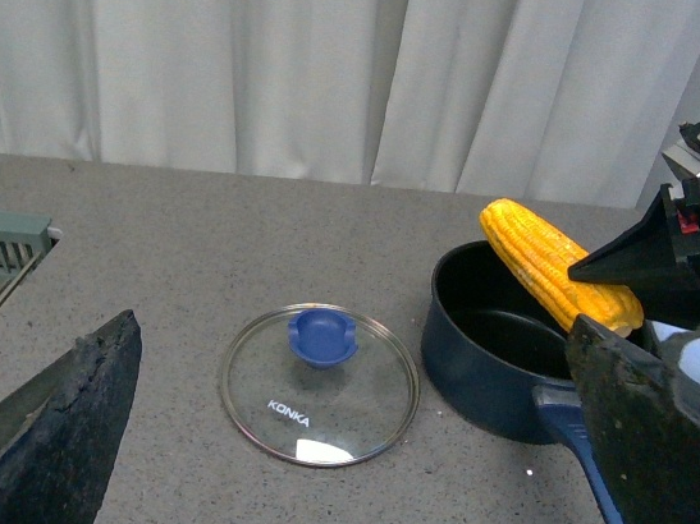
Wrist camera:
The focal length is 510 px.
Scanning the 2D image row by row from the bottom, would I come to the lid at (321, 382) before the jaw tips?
Yes
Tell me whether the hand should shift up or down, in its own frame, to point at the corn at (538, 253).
Down
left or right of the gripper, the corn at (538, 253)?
Right
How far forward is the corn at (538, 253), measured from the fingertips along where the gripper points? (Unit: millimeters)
About 207 millimeters
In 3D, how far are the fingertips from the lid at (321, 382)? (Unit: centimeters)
About 35.4 centimeters
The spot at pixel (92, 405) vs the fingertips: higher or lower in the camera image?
Lower
